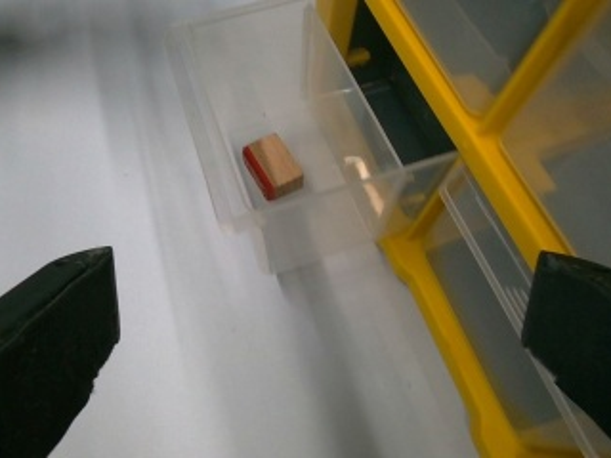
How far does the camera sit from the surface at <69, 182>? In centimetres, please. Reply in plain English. It's 27.6cm away.
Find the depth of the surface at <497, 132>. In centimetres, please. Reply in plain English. The depth is 15.8cm.
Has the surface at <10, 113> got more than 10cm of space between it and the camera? Yes
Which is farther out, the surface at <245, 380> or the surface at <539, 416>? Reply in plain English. the surface at <245, 380>
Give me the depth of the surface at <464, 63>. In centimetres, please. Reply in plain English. It's about 16.2cm away.
